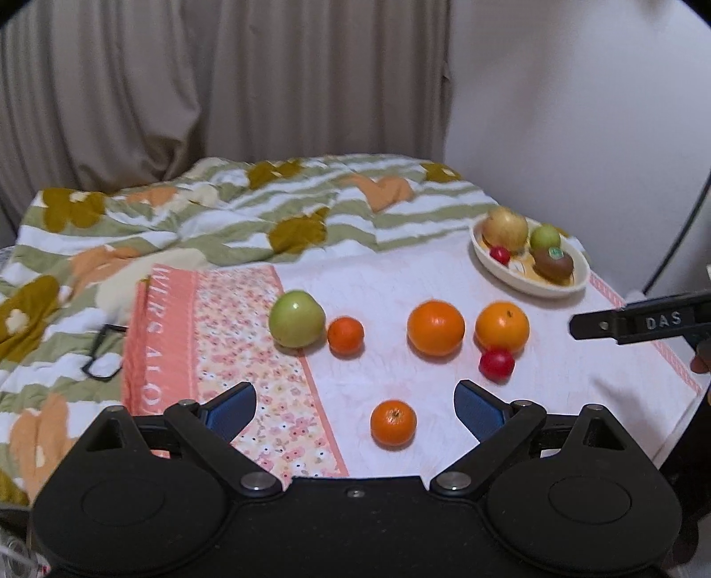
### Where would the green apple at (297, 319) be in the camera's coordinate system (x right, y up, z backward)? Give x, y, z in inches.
(-2.1, -0.4, -11.9)

